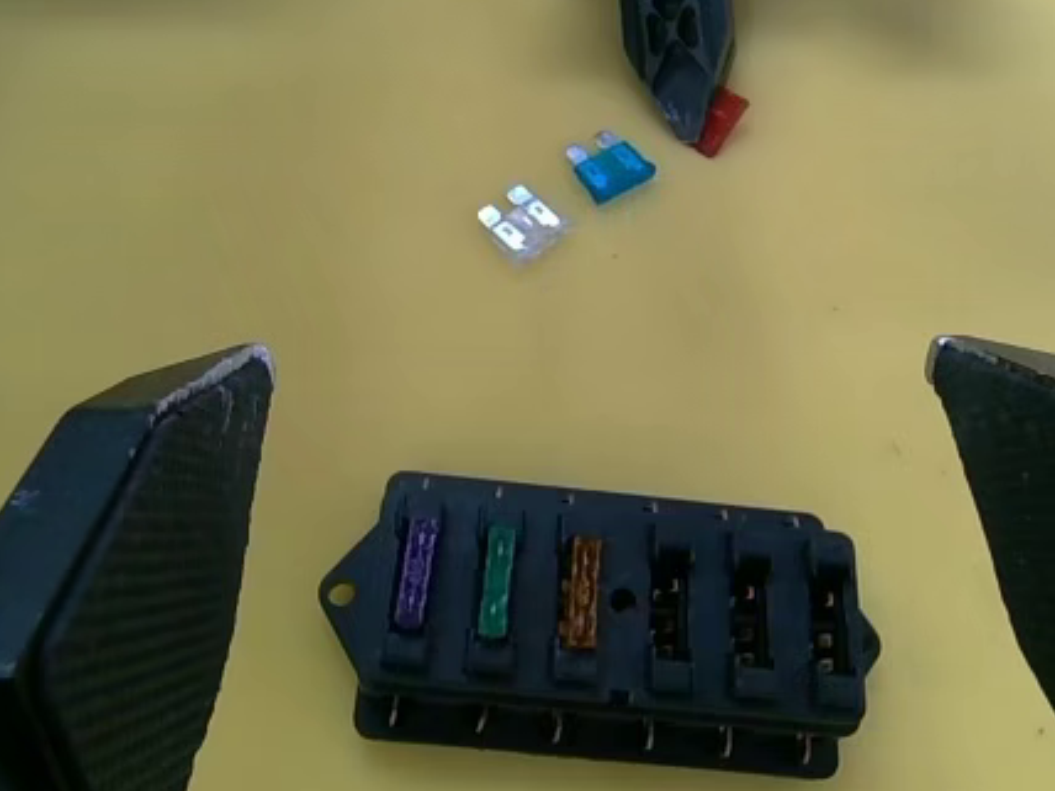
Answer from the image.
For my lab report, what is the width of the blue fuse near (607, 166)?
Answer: approximately 17 mm
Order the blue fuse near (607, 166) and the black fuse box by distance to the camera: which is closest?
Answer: the black fuse box
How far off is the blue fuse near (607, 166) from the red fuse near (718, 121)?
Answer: approximately 35 mm
